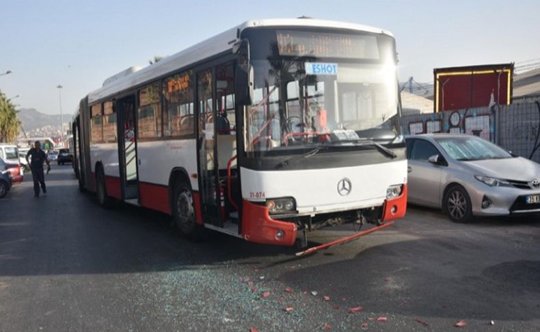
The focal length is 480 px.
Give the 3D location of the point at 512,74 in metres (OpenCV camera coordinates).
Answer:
(9.60, -3.60, 19.09)

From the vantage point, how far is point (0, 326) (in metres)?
4.52

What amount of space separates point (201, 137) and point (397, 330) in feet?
13.3

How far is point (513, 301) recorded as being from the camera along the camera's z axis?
4598mm

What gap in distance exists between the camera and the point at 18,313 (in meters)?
4.86

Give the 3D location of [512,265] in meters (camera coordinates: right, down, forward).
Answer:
(2.91, 1.19, 5.79)

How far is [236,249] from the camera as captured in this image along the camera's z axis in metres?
7.16

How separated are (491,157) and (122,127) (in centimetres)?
768

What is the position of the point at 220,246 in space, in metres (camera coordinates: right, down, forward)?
(-0.76, 1.24, 7.40)

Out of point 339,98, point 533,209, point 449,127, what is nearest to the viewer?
point 339,98

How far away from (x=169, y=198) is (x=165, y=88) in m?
1.88

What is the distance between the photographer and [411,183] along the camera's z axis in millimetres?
9828

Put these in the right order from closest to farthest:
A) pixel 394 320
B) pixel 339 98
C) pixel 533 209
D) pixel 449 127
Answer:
pixel 394 320, pixel 339 98, pixel 533 209, pixel 449 127

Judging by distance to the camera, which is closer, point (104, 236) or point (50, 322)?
point (50, 322)

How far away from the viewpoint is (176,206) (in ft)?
26.5

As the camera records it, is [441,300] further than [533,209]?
No

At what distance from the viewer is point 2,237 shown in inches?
354

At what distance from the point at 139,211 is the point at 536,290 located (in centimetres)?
924

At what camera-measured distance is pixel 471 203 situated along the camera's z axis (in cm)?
829

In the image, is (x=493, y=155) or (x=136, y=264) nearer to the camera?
(x=136, y=264)

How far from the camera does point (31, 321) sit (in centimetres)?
461

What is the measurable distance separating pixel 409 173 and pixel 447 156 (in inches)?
36.6

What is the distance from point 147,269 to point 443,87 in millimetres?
17323
